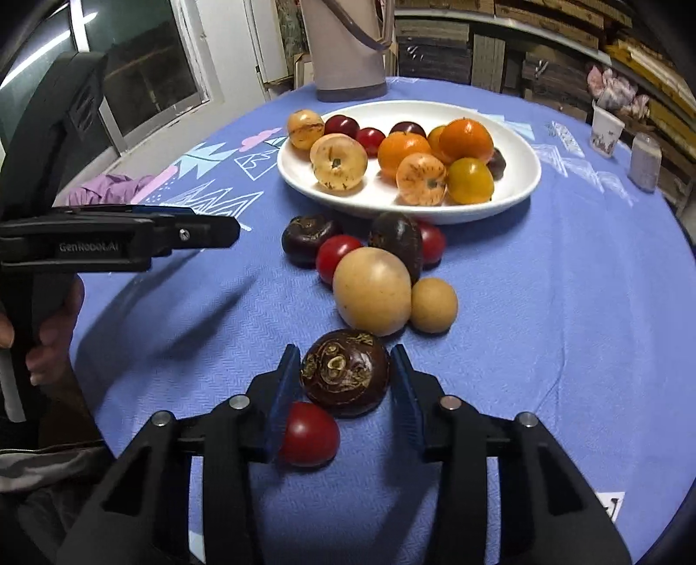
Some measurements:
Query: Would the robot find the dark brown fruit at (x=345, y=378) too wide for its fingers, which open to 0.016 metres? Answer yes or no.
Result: Yes.
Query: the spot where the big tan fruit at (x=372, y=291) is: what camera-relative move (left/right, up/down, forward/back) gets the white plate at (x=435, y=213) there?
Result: 0.042 metres to the left; 0.045 metres down; 0.032 metres back.
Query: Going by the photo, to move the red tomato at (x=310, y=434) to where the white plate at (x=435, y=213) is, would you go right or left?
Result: Right.
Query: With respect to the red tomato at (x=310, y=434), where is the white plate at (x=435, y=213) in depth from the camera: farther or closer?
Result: Farther.
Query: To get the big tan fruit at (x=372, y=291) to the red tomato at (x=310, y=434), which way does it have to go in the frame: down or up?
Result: Down.
